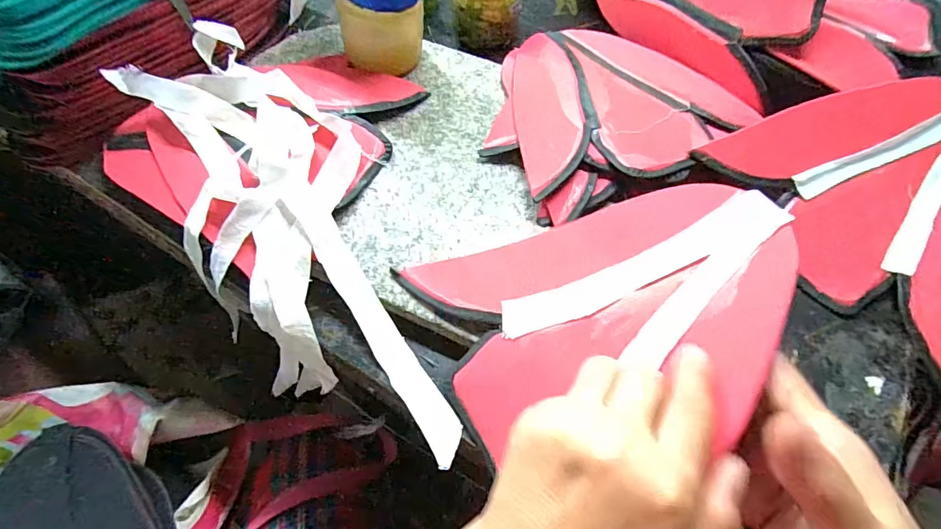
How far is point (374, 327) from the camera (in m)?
0.340
